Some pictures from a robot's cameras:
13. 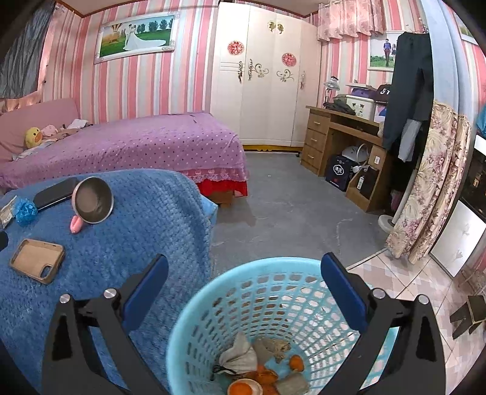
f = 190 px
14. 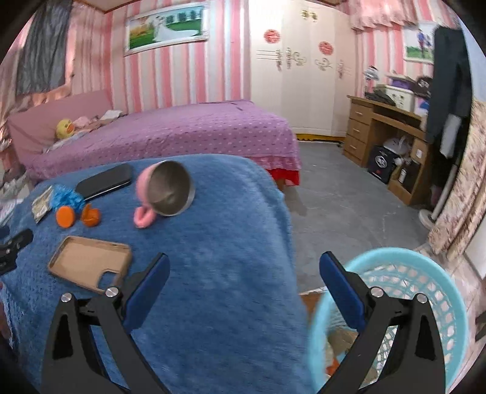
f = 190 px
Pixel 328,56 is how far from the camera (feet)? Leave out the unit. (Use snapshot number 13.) 6.4
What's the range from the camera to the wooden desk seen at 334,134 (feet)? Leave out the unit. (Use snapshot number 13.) 5.6
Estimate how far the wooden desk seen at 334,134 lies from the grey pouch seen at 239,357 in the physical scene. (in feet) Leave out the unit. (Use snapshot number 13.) 6.5
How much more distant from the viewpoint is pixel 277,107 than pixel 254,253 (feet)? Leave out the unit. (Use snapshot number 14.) 6.3
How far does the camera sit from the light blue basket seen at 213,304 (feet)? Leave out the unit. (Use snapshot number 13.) 0.6
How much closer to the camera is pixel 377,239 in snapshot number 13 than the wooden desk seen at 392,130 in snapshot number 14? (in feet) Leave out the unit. 1.2
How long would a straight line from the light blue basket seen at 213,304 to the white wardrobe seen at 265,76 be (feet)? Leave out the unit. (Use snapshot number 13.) 8.4
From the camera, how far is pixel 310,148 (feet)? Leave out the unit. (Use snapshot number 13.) 6.6
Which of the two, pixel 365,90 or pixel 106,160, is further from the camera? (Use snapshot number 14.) pixel 365,90
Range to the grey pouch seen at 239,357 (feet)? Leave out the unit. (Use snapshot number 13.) 0.8
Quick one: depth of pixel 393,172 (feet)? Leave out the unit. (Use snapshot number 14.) 4.4
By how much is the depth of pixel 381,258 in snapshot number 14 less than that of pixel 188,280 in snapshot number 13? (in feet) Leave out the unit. 0.2
